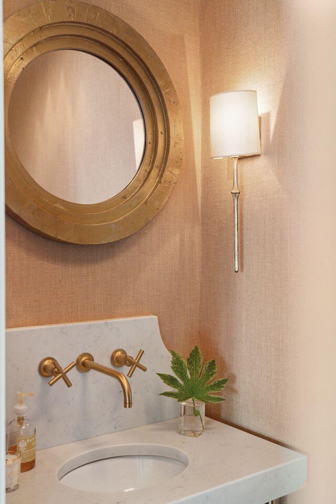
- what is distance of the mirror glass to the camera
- 2.17 meters from the camera.
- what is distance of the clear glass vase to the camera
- 2.20 meters from the camera.
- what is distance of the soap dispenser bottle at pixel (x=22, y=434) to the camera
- 1.96 meters from the camera.
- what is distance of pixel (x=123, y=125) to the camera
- 2.26 meters from the camera.
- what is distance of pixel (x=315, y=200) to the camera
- 2.05 meters from the camera.
